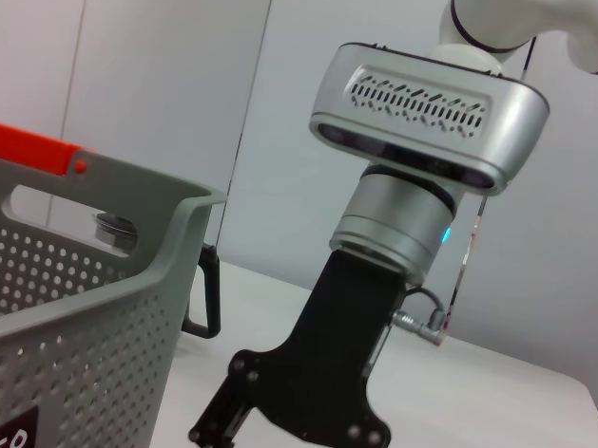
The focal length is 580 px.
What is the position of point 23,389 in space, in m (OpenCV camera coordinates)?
(-0.102, 0.062, 0.216)

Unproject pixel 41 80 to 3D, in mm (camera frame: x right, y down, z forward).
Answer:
(-230, -129, 522)

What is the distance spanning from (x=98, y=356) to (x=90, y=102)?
0.396 m

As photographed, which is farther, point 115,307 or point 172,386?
point 172,386

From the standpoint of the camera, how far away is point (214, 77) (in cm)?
81.4

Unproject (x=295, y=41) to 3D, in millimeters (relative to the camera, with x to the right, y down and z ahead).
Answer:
(-6, -284, 902)

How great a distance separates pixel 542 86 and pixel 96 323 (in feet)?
2.520

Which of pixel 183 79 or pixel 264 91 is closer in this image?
pixel 183 79

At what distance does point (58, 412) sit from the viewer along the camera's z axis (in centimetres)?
24.2

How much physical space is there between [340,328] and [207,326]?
31.1 cm

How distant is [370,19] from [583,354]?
0.585m

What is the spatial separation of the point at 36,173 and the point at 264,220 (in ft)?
1.825

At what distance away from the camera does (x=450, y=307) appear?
90.0 cm

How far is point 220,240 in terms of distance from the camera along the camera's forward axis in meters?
0.969

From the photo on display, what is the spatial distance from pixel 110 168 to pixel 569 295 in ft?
2.324

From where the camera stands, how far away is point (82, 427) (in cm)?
26.4

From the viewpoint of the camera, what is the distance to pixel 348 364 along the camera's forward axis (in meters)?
0.290

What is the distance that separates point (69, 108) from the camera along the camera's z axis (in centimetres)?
56.5

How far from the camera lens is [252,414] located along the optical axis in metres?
0.490

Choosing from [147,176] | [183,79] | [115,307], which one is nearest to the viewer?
[115,307]

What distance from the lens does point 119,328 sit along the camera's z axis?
271mm

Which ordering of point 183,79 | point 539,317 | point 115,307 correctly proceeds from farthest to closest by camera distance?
point 539,317, point 183,79, point 115,307

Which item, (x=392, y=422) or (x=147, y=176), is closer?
(x=147, y=176)
